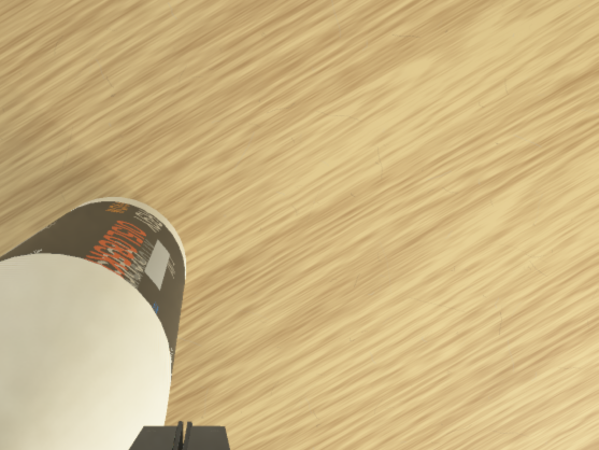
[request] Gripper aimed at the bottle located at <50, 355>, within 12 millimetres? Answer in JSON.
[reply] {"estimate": false}
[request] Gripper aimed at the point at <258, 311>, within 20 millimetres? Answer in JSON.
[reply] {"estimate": false}
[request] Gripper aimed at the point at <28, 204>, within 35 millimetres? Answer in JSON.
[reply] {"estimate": false}
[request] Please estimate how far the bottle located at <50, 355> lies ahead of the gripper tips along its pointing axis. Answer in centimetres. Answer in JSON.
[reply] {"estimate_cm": 1.9}
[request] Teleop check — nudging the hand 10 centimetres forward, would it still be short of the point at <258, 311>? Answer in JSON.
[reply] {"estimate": true}
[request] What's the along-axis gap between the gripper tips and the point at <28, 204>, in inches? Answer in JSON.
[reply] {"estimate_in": 6.6}
